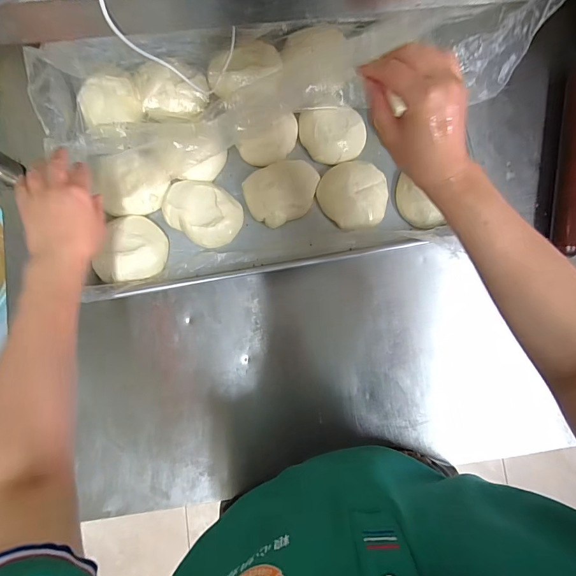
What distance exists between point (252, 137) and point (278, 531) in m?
0.497

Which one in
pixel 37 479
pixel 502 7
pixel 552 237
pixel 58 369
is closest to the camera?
pixel 37 479

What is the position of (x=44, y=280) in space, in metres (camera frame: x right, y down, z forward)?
(-0.242, -0.007, 0.354)

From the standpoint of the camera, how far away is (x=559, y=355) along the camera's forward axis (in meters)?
0.309

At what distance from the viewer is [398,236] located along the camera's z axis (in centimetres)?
52.5

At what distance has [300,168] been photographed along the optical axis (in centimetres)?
53.8

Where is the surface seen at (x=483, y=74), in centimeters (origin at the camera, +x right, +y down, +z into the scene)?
(25.5, -27.9, 46.5)

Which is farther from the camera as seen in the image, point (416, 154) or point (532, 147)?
point (532, 147)

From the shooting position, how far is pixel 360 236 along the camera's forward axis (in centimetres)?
55.1

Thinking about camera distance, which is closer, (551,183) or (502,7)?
(502,7)

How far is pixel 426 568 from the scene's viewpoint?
0.199 meters

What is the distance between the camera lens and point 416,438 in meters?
0.535

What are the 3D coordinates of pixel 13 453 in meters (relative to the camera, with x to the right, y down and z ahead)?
(-0.215, 0.130, 0.279)

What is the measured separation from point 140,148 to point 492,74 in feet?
1.595

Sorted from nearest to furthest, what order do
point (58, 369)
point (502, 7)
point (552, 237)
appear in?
point (58, 369) → point (502, 7) → point (552, 237)

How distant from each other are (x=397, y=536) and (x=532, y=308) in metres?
0.224

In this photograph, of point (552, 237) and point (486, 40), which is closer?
point (486, 40)

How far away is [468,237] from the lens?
1.112 ft

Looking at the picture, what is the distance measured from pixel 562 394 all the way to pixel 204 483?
1.495ft

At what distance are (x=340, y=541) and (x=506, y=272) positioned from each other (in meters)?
0.262

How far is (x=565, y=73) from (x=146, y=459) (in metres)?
0.921

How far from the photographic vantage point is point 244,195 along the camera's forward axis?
55.5 centimetres

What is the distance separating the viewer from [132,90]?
0.546 meters
